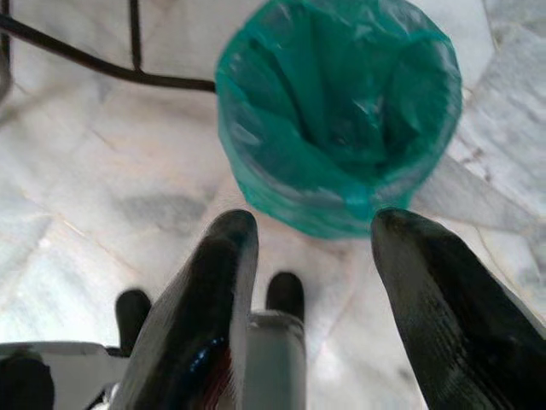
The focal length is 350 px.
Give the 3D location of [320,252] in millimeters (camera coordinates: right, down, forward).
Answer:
(86, 89, 641)

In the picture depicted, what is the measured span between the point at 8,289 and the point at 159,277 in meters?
0.316

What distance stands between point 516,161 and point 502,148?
0.114 feet

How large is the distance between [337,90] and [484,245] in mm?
400

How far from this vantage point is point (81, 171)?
71.1 cm

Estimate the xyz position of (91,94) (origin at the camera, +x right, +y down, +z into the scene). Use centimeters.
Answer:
(-39.3, -23.8, 73.8)

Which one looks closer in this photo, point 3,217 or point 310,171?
point 310,171

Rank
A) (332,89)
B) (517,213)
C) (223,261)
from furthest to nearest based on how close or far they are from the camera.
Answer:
(517,213)
(332,89)
(223,261)

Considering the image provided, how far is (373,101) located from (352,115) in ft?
0.131

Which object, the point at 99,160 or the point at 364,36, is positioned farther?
the point at 99,160

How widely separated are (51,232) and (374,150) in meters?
0.651

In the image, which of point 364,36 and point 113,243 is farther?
point 113,243

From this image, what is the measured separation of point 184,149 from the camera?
2.276ft

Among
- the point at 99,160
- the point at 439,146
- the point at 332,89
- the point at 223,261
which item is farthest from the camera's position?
the point at 99,160

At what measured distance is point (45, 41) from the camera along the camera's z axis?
18.68 inches

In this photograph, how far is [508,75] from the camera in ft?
2.202

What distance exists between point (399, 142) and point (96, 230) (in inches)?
23.10

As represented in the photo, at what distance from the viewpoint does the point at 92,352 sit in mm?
410

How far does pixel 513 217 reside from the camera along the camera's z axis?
63.1 centimetres

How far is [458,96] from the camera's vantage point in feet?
1.238

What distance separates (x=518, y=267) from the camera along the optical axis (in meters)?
0.619

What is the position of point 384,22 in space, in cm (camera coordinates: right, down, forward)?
(12.8, -21.1, 39.7)

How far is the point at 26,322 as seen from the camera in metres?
0.680
